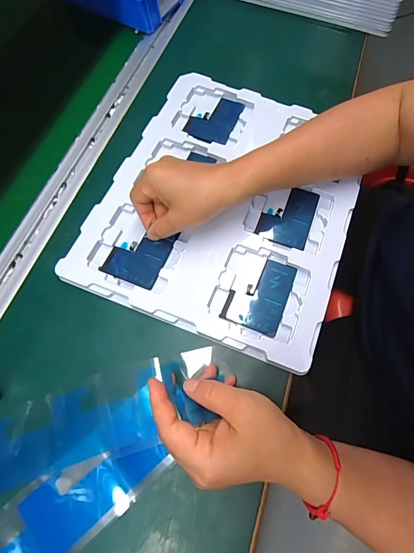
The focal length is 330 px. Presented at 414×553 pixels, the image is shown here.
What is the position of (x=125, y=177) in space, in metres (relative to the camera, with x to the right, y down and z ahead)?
(-0.094, -0.124, 0.400)

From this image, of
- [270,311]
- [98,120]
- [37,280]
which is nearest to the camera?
[270,311]

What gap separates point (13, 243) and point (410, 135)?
0.46m

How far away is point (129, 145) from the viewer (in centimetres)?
42.0

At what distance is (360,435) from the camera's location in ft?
1.51

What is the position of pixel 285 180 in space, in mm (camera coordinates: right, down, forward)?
(84, -103, 325)

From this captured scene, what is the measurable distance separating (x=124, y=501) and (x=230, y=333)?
16.0 centimetres

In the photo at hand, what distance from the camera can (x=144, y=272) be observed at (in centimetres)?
37.5

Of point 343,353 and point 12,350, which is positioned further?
point 343,353

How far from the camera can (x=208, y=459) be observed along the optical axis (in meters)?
0.26

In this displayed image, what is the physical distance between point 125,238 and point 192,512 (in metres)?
0.27

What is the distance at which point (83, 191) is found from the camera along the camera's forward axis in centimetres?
41.7

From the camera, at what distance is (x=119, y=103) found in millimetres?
462

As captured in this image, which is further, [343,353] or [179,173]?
[343,353]

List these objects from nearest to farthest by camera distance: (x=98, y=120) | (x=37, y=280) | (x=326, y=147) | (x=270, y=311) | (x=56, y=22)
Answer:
(x=326, y=147) < (x=270, y=311) < (x=37, y=280) < (x=98, y=120) < (x=56, y=22)

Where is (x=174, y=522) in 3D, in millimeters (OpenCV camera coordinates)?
(-21, 199, 321)

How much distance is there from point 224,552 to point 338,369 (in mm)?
303

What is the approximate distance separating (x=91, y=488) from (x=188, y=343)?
137 millimetres

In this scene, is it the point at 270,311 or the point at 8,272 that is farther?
the point at 8,272

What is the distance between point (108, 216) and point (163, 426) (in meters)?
0.23

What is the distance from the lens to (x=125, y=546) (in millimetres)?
323

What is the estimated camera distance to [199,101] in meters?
0.44

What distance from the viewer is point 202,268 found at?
1.195ft
